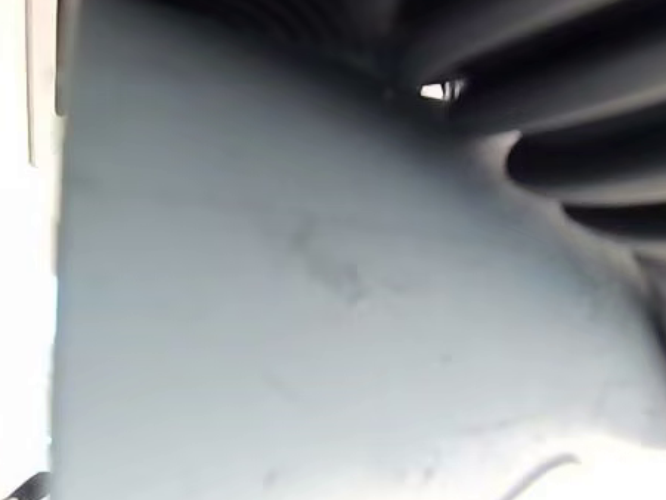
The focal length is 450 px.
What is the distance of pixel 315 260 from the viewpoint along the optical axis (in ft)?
0.204

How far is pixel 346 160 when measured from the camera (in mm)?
64

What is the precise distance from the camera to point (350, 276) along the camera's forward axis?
0.063 m

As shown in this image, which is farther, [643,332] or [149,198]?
[643,332]

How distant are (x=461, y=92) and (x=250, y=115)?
0.030 meters

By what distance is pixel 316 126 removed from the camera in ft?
0.207

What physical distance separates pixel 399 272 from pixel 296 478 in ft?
0.102

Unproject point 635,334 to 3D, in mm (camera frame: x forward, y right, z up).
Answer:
(80, 58, -16)

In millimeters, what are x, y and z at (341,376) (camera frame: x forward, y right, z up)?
(61, 1, -18)

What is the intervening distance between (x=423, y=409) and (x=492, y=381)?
0.013 metres

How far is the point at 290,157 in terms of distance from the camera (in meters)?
0.062

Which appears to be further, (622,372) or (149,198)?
(622,372)

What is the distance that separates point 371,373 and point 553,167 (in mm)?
40

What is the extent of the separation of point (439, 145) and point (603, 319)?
0.147 ft

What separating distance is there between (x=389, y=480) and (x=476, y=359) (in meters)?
0.022

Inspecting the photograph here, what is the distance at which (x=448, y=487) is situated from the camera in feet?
0.219

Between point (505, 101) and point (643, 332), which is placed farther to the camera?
point (643, 332)

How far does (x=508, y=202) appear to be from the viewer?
7.3cm

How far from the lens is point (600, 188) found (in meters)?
0.061

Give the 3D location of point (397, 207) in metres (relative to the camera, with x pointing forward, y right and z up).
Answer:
(0.066, 0.010, 0.006)

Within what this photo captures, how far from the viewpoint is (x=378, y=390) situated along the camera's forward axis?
63 mm
